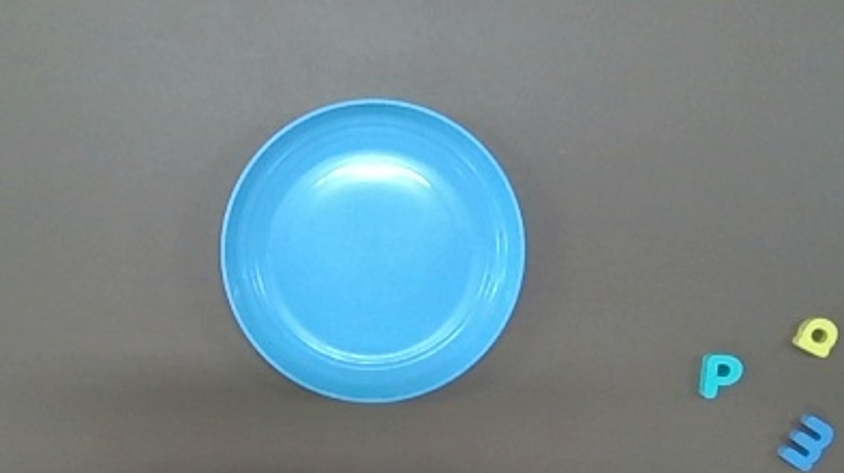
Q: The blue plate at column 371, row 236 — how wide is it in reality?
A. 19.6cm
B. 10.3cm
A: A.
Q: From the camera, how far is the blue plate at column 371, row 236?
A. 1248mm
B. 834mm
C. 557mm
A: C.
